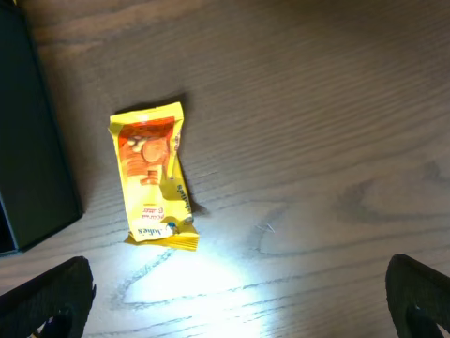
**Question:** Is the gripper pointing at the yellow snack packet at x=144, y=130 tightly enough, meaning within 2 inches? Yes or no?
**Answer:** No

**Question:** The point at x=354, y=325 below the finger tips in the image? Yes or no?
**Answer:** Yes

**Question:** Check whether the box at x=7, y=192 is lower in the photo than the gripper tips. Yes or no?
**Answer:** No

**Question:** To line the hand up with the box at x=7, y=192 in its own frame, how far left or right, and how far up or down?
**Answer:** Left: 14.8 centimetres, down: 2.5 centimetres

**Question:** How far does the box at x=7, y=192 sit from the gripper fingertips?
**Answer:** 17.9 centimetres

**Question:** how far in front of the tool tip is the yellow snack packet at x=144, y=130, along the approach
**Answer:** 16.3 centimetres

